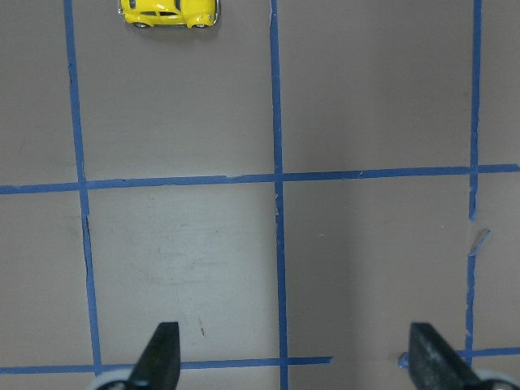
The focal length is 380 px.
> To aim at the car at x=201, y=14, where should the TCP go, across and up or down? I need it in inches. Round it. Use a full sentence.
Aiming the tool tip at the car without moving forward requires 3 in left and 9 in up.
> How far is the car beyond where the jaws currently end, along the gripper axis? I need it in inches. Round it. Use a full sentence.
Projected onto the approach axis, the distance from the fingertips to the car comes to 11 in.
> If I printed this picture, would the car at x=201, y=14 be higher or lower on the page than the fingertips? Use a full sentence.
In the picture, the car at x=201, y=14 appears higher than the fingertips.
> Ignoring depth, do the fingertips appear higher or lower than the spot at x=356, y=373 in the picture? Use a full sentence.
In the picture, the fingertips appear higher than the spot at x=356, y=373.
